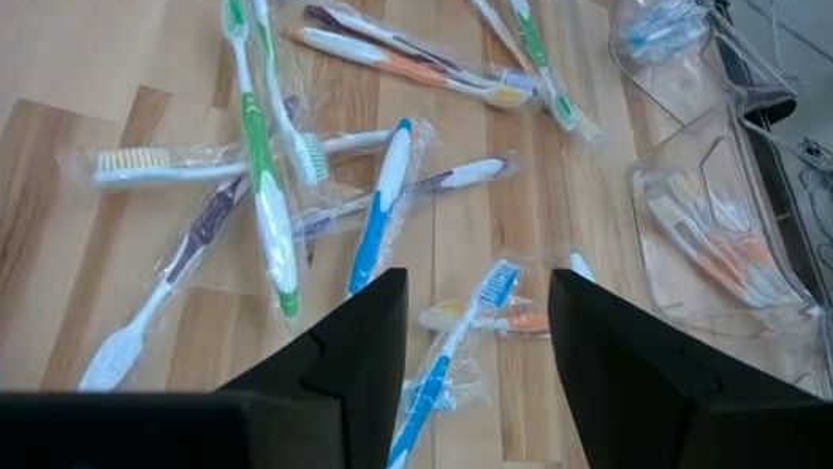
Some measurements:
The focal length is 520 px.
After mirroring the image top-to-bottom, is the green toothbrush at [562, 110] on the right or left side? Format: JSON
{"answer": "right"}
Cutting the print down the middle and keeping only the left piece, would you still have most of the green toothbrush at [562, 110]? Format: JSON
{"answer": "no"}
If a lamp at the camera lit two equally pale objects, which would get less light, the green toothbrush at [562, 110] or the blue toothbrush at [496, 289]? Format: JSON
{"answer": "the green toothbrush"}
